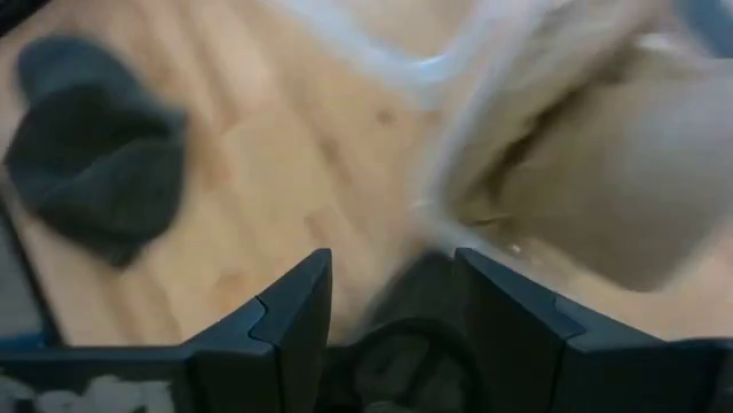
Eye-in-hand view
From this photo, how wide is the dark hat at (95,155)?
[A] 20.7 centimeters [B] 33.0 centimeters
[A]

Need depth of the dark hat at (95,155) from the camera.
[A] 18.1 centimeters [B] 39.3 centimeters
[B]

